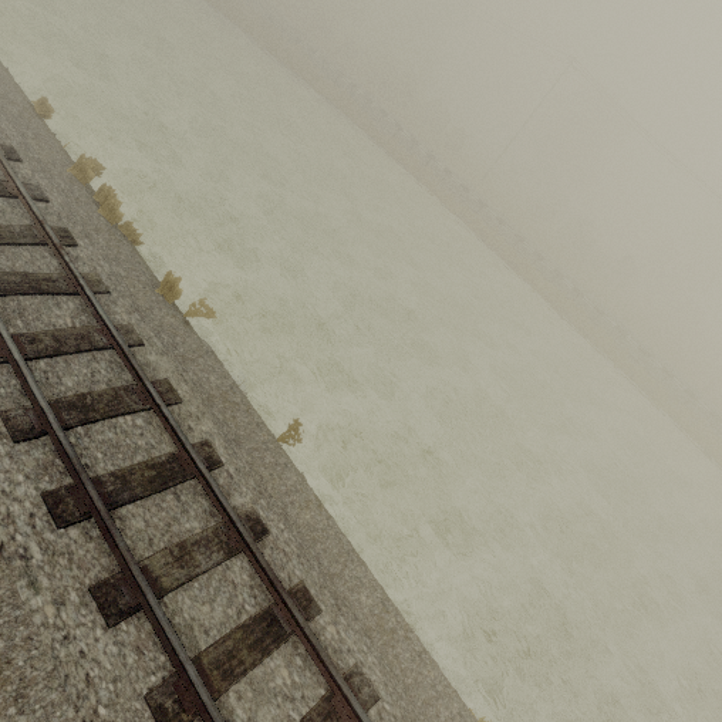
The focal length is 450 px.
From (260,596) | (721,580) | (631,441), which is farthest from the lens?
(631,441)

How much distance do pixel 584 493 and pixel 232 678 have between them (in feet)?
46.8

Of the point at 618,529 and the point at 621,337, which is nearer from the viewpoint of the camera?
the point at 618,529

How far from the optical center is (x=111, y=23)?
2349 centimetres

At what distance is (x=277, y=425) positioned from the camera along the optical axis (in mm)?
10674

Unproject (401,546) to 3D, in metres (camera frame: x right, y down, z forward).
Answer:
(0.92, 4.24, 10.01)

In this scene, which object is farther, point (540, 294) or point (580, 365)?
point (540, 294)

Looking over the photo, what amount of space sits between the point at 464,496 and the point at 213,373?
757cm

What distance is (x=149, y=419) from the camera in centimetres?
746

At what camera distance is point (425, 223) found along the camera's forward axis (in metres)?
29.1

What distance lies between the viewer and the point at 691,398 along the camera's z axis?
29.8 m

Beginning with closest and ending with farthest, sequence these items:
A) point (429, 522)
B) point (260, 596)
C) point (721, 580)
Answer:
1. point (260, 596)
2. point (429, 522)
3. point (721, 580)

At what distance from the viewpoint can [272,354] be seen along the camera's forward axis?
12.4 meters

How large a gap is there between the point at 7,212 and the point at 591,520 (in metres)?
17.7

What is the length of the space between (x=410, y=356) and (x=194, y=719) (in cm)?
1290

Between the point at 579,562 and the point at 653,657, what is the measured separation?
2.80 metres

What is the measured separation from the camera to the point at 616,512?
1610 cm

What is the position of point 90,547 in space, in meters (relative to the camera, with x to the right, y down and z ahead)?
(-3.46, 2.41, 5.65)

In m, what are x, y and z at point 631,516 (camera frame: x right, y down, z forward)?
(10.06, 5.84, 16.47)

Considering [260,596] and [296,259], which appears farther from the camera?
[296,259]

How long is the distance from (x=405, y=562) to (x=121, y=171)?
1437cm

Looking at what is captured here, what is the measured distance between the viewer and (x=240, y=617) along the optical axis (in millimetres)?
5976
